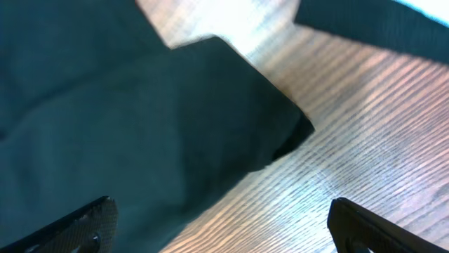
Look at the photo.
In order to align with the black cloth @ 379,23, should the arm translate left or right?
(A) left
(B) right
(B)
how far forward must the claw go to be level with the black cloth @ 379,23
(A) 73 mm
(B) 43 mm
(A)
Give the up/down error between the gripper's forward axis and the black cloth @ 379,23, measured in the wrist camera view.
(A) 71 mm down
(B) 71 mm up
(B)
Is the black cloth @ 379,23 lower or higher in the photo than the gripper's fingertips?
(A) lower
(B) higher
(B)
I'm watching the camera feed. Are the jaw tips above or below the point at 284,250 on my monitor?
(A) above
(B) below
(A)
